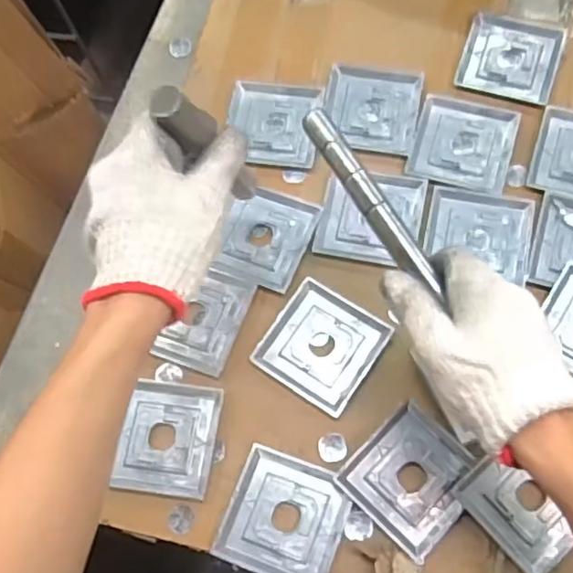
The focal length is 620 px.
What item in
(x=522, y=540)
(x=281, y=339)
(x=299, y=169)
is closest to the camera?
(x=522, y=540)

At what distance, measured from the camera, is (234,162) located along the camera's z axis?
1.427 feet

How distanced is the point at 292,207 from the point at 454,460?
0.865 feet

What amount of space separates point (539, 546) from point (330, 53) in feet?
1.626

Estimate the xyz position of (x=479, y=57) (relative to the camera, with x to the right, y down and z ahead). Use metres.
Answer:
(0.191, -0.226, 0.617)

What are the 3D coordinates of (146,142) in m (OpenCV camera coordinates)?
(-0.088, -0.091, 0.404)

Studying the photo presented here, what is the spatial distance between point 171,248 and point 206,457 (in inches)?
7.67

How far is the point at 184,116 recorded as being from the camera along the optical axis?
42.3cm

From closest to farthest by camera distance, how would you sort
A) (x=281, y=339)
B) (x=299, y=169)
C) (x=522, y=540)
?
(x=522, y=540), (x=281, y=339), (x=299, y=169)

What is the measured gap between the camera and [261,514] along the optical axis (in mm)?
474

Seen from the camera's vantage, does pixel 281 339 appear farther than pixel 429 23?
No

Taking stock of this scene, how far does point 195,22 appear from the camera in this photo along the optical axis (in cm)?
67.6

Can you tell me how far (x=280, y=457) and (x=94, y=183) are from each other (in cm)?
24.8

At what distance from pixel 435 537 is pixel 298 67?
0.462 meters

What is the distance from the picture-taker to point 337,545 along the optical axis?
457 mm

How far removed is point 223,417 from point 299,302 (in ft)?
0.384

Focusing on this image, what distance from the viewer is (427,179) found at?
0.570 metres

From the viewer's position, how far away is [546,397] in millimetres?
330

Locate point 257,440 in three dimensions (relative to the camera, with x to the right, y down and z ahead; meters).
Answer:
(-0.024, 0.127, 0.501)

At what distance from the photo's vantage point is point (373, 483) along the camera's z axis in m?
0.467

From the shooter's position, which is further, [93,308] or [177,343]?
[177,343]

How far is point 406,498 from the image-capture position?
0.463 meters

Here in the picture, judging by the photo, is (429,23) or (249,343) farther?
(429,23)
